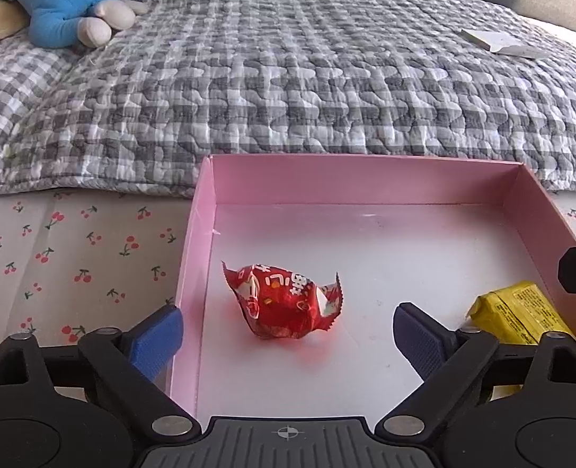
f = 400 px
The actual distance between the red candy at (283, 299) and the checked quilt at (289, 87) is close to 19cm.
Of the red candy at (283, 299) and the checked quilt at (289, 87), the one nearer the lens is the red candy.
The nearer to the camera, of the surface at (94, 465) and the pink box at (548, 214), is the surface at (94, 465).
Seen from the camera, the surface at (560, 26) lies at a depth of 66cm.
